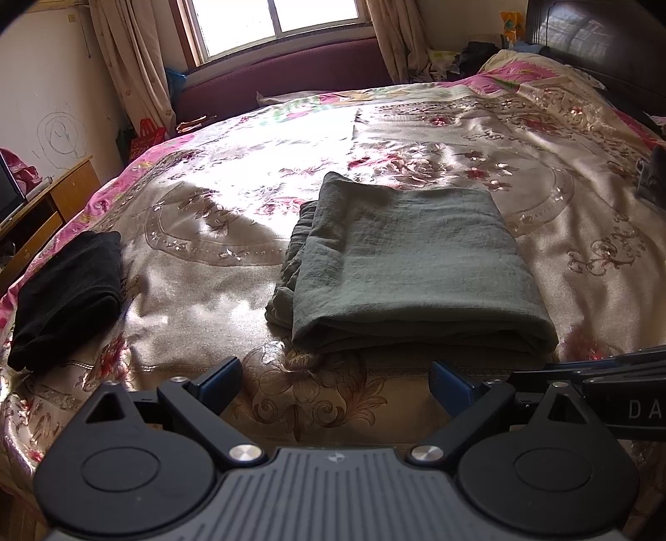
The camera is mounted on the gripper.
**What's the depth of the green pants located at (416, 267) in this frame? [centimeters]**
I'd estimate 22.1 centimeters.

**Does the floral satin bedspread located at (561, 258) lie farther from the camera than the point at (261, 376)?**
yep

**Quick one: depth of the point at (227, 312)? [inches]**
Depth: 10.4 inches.

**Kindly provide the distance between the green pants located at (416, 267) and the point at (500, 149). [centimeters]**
Just about 41.5 centimeters.

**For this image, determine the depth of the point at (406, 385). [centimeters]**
It's about 17.3 centimeters away.

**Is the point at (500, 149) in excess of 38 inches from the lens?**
nope

